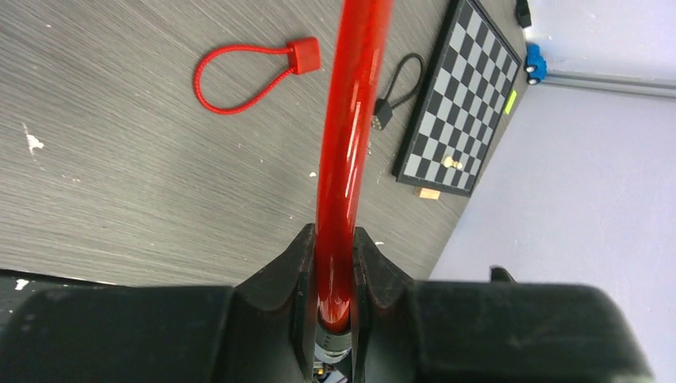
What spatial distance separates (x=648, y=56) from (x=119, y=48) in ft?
2.999

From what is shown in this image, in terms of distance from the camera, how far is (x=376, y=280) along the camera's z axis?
0.088 metres

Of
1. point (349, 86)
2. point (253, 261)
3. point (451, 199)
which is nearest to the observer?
point (349, 86)

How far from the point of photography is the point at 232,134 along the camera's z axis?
14.07 inches

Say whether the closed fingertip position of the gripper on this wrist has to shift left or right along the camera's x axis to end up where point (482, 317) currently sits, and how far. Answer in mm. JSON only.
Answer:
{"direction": "right", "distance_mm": 17}

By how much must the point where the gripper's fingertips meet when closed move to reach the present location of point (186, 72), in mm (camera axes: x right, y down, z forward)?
(-132, -126, 157)

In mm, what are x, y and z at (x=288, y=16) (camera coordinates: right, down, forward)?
(-51, -183, 357)

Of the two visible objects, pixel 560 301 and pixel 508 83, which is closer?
pixel 560 301

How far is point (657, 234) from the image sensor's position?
25.96 inches

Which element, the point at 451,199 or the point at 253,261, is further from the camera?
the point at 451,199

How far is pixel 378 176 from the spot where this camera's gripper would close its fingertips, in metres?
0.415

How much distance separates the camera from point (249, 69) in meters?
0.345

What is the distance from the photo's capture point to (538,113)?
2.835 ft

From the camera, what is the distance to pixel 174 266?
1.187ft

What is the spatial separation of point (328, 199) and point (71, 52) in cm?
25.5

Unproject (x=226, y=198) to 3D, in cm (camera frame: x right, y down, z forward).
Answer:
(-12.2, 0.7, 37.8)

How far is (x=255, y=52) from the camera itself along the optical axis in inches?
13.54

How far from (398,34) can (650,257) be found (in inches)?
25.30

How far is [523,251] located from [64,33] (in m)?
0.850

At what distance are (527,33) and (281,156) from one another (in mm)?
707

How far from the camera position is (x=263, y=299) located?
7.3cm

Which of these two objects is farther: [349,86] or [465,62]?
[465,62]

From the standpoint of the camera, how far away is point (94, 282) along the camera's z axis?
312 mm

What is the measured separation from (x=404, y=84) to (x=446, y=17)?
0.415 ft

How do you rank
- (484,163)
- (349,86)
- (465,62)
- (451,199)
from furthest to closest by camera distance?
(484,163) > (451,199) > (465,62) > (349,86)

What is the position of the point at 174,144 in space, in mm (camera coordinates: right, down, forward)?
(-153, -45, 320)

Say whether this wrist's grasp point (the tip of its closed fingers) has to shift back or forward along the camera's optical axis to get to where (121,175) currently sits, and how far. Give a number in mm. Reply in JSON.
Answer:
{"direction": "forward", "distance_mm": 148}
